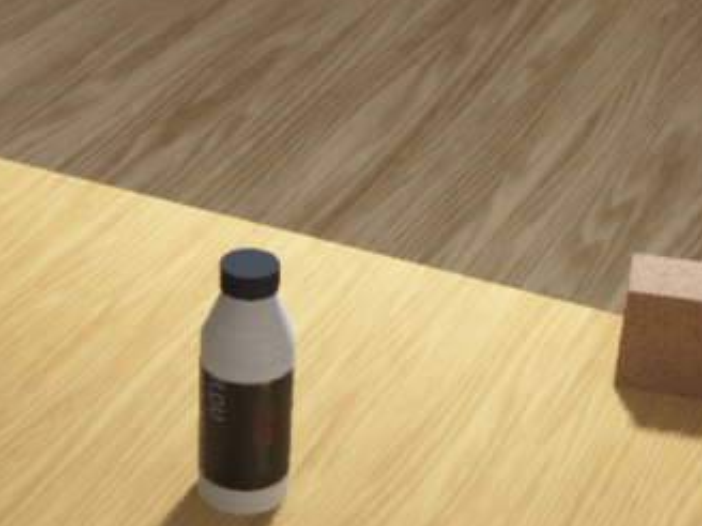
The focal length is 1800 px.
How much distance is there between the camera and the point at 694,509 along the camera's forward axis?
96.2 centimetres

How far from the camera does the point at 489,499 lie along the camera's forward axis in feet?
3.145

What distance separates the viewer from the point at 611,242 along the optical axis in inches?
99.67

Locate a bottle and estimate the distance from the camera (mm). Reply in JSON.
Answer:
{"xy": [247, 388], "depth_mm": 894}

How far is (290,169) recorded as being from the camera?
105.43 inches

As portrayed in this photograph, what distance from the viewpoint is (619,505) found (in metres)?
0.961

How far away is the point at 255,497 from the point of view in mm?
929

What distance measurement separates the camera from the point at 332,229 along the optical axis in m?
2.523

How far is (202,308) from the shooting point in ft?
3.641
